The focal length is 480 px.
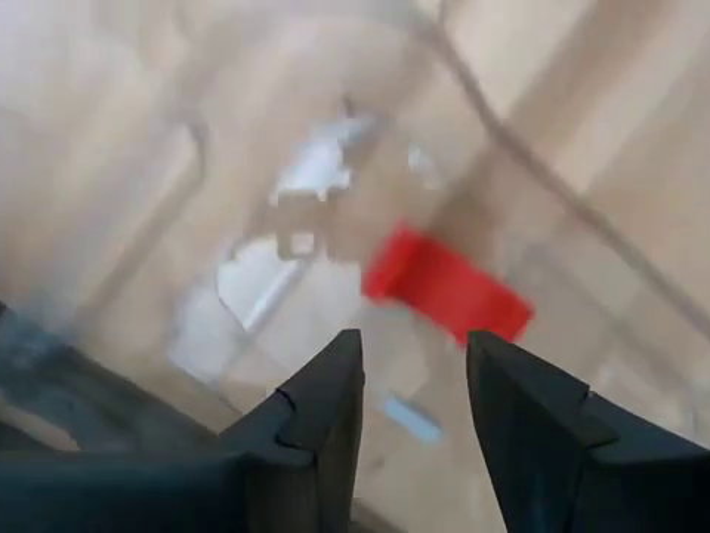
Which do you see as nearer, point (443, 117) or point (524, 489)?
point (524, 489)

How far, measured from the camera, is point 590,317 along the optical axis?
0.215m

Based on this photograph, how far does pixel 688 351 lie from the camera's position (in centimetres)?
21.9

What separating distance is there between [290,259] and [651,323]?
0.548ft

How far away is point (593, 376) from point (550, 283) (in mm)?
52

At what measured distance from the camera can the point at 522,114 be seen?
0.194 metres

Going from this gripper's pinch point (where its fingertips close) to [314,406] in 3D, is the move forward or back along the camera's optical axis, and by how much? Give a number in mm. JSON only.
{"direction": "back", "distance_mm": 41}

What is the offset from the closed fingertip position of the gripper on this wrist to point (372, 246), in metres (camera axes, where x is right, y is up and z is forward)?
(-0.005, 0.029, 0.098)

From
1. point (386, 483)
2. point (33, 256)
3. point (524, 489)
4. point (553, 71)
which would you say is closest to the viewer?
point (524, 489)

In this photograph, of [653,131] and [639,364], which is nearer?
[653,131]

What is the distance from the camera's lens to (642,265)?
8.23 inches

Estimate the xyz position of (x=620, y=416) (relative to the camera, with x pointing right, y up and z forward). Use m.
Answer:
(0.036, -0.020, 0.063)

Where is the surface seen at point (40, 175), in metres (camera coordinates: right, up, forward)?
(-0.133, 0.038, 0.204)

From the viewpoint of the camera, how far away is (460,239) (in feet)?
0.676

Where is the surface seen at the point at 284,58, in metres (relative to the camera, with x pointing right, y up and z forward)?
(-0.028, 0.082, 0.190)

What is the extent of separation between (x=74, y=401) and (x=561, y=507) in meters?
0.206

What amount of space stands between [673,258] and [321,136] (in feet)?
0.534

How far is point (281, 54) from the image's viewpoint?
0.190 metres

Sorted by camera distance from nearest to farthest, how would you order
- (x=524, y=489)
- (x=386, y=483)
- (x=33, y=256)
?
(x=524, y=489), (x=33, y=256), (x=386, y=483)

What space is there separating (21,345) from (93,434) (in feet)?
0.165

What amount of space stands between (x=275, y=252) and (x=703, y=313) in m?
0.196

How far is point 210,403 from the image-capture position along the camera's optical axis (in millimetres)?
228

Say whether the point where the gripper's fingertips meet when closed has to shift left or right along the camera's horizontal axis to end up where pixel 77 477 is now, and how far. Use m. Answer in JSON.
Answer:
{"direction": "left", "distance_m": 0.033}

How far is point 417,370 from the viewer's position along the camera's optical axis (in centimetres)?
22.1

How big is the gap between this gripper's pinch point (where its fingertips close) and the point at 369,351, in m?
0.112

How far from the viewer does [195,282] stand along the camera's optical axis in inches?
8.40
